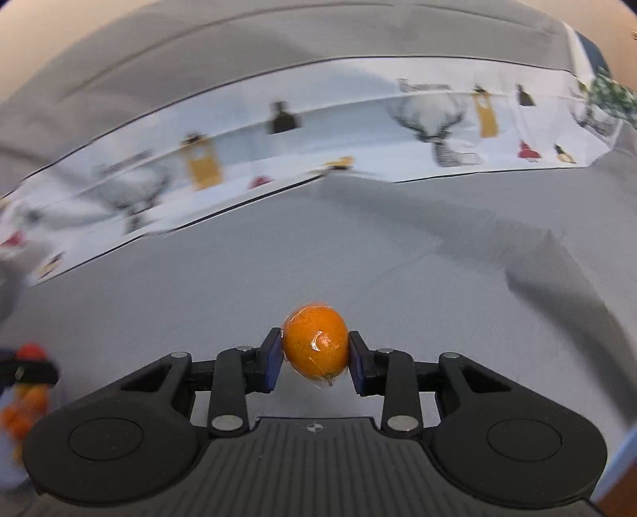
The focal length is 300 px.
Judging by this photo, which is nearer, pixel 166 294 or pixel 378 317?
pixel 378 317

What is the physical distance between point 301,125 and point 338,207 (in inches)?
7.73

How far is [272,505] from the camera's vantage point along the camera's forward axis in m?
0.036

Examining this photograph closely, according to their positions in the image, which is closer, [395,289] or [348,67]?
[395,289]

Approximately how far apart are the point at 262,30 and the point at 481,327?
554 mm

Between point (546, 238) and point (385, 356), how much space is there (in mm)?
293

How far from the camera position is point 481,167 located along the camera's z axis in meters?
0.498

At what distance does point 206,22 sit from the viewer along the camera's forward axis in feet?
1.209

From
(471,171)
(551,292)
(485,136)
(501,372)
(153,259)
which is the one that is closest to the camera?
(501,372)

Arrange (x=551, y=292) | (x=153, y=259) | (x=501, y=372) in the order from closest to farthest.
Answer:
(x=501, y=372) < (x=551, y=292) < (x=153, y=259)

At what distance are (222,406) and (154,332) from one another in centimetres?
29.1

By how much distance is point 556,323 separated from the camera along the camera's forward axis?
0.232 meters

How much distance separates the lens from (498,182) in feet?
1.490

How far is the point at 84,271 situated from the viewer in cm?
40.5

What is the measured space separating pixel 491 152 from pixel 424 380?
628 mm

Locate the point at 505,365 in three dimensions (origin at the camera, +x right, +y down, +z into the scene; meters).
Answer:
(0.171, 0.090, 0.221)

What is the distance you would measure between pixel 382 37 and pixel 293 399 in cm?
59.9

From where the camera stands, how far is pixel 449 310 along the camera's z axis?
0.276 metres

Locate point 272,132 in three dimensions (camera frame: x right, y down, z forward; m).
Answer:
(-0.079, -0.243, 0.498)

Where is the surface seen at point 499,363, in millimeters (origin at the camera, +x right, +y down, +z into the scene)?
(166, 88, 223)

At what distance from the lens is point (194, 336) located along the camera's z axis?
292 millimetres

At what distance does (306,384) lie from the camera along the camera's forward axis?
242mm

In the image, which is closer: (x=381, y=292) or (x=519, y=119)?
(x=381, y=292)
